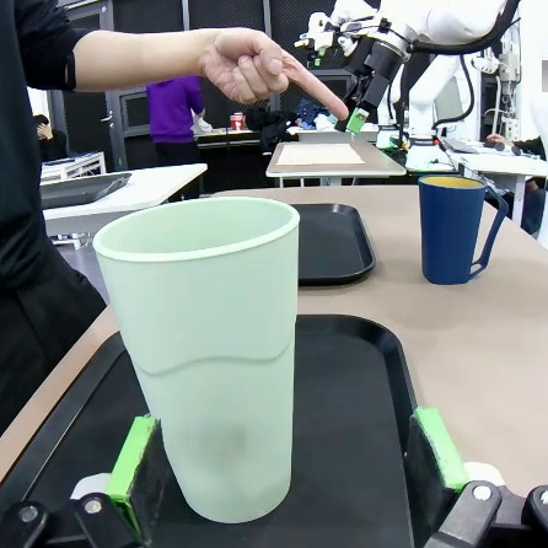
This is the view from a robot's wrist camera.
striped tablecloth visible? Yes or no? no
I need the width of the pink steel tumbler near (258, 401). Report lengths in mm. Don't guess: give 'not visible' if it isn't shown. not visible
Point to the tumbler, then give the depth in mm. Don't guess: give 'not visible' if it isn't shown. (214, 367), 172 mm
